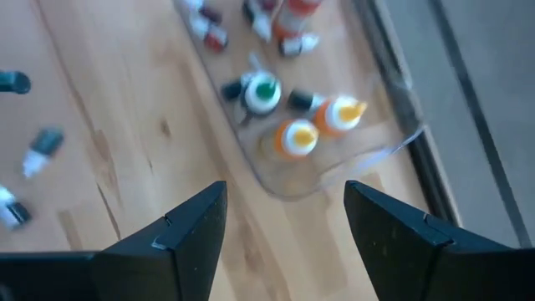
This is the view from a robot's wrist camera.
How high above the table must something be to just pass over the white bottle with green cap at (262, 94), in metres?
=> approx. 0.106 m
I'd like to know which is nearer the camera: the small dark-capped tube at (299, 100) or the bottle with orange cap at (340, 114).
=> the bottle with orange cap
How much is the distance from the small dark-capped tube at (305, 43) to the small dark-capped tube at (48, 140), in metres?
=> approx. 0.286 m
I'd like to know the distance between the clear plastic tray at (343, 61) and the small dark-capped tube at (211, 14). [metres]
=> approx. 0.171 m
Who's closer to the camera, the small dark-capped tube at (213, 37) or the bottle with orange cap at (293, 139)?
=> the bottle with orange cap
